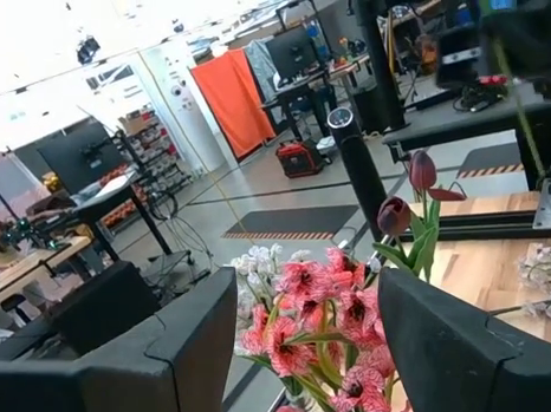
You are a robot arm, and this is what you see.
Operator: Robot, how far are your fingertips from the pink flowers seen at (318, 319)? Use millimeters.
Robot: 110
